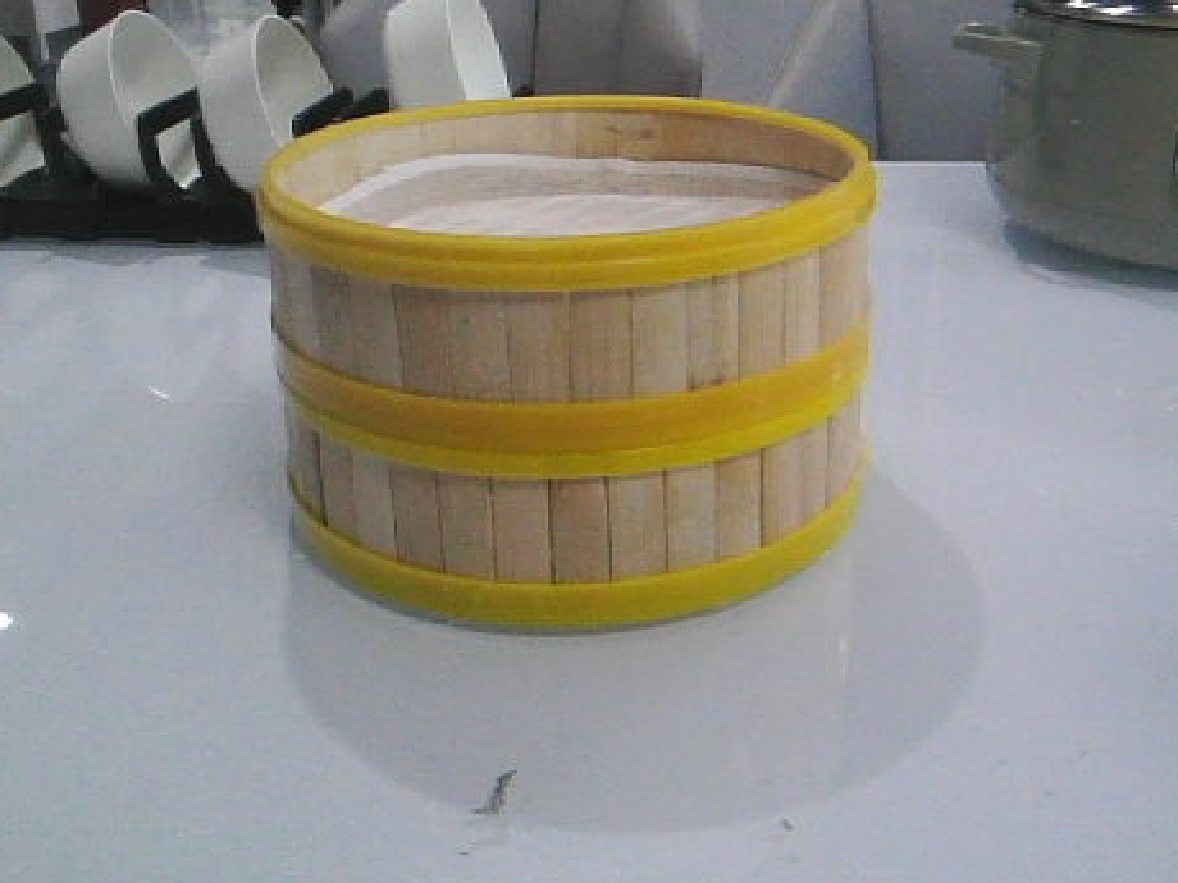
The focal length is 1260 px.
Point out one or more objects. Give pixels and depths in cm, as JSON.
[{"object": "white paper liner", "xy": [487, 190], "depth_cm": 54.1}, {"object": "grey electric cooking pot", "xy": [1120, 147], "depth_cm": 66.8}, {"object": "black bowl rack", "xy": [8, 175], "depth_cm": 85.3}]
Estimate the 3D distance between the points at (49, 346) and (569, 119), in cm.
29.4
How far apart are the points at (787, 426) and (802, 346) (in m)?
0.03
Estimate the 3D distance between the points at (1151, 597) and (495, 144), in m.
0.32
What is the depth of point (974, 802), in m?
0.34
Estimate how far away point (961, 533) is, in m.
0.46
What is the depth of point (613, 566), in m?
0.39
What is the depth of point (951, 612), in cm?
41.4
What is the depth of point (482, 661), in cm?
39.3
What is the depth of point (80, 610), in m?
0.42
